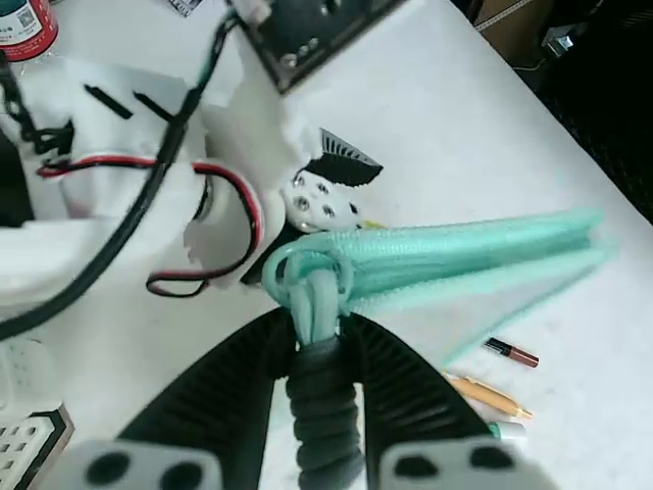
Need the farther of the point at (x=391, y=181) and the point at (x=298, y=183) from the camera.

The point at (x=391, y=181).

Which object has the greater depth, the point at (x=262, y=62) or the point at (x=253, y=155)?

The point at (x=253, y=155).

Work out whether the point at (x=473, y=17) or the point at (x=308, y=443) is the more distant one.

The point at (x=473, y=17).

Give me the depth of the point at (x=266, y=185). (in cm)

14.6 cm.

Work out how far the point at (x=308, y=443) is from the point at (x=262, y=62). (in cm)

9.8 cm.

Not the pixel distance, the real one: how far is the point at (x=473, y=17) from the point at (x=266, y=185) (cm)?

115.7 cm.

